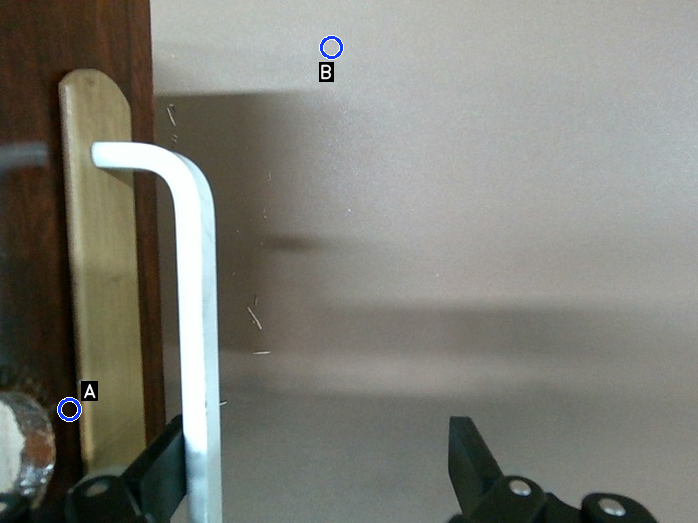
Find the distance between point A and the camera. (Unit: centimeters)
12.5 centimeters
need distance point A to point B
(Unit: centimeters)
23.0 centimeters
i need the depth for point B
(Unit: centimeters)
25.5 centimeters
